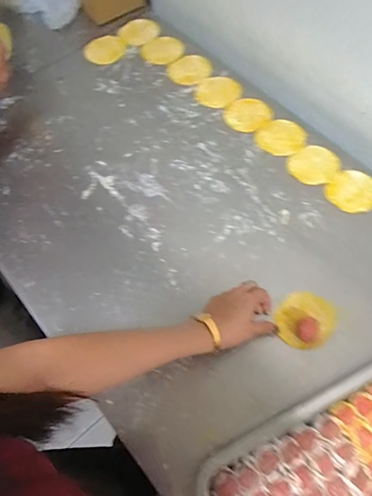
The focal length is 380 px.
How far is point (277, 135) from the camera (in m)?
0.712
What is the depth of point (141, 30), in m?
0.851
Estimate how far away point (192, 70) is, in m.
0.796
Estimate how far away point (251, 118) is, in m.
0.738
